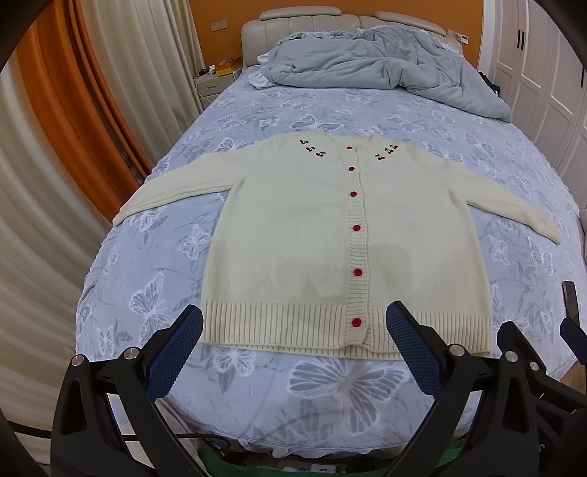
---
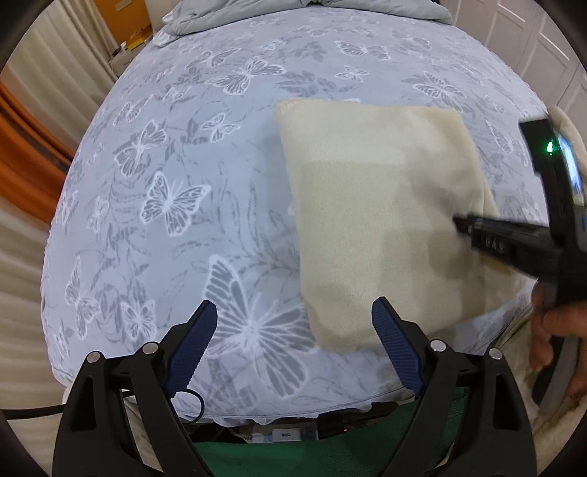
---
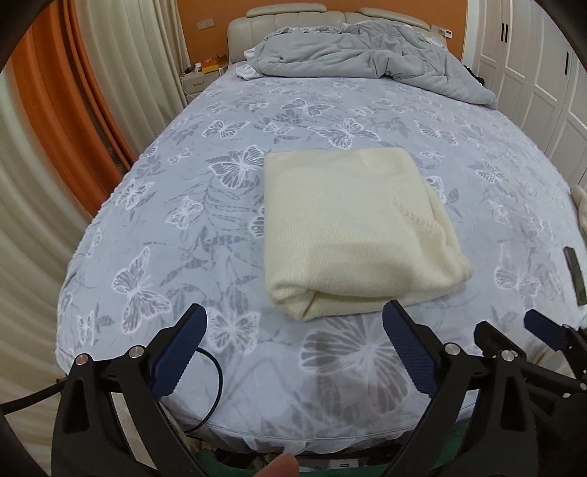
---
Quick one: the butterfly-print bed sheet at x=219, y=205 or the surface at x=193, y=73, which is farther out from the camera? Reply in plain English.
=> The surface at x=193, y=73.
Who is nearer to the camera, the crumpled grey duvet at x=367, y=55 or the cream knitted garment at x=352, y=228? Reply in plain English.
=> That would be the cream knitted garment.
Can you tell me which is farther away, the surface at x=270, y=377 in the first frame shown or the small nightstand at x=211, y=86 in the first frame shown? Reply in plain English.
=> Looks like the small nightstand at x=211, y=86 in the first frame shown.
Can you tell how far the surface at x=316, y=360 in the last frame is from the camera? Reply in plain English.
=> The depth is 8.5 in.
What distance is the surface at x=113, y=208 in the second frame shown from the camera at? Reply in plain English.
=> Its depth is about 11.3 in.
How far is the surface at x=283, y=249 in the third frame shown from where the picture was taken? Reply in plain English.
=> I'd say 8.4 in.
